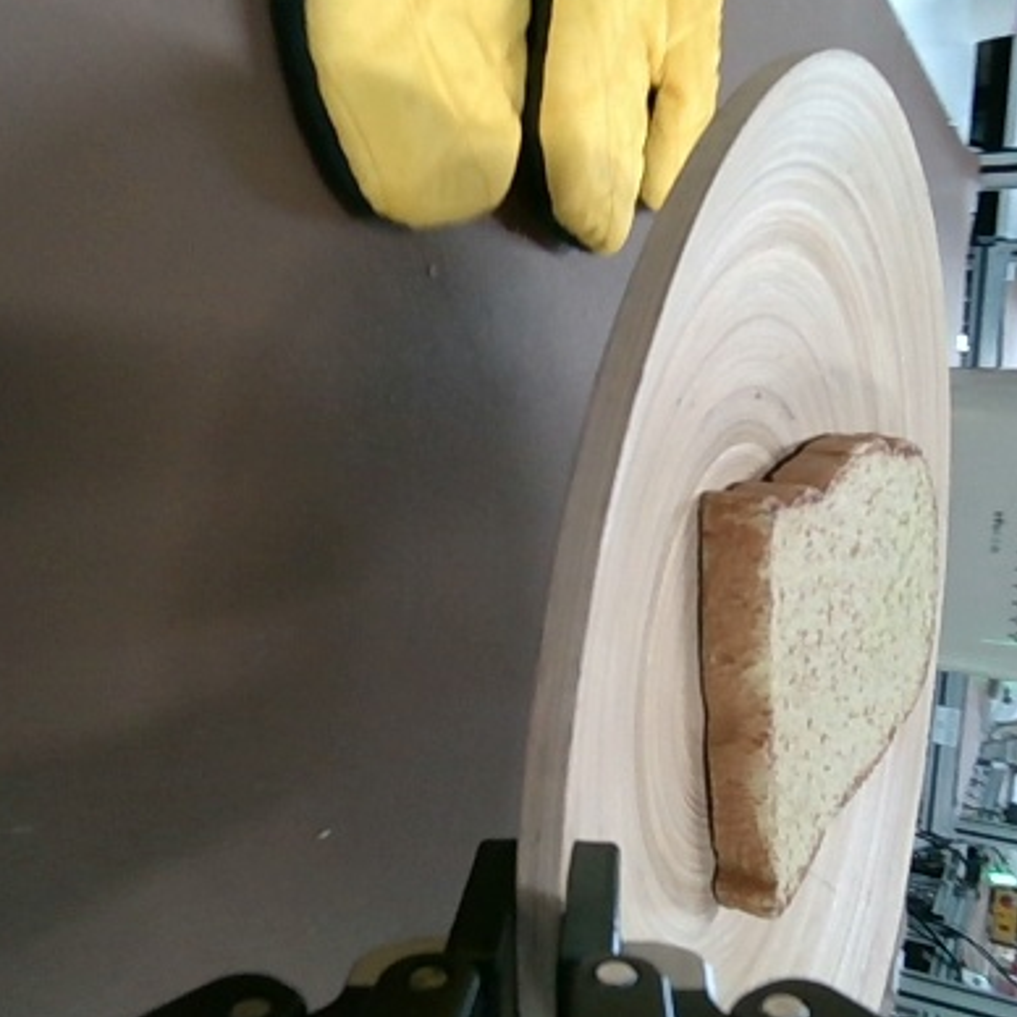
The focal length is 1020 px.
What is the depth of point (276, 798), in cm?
25.6
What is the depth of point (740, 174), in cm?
19.1
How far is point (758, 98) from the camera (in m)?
0.189
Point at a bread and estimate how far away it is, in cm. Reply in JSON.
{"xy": [819, 556], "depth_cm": 24.9}
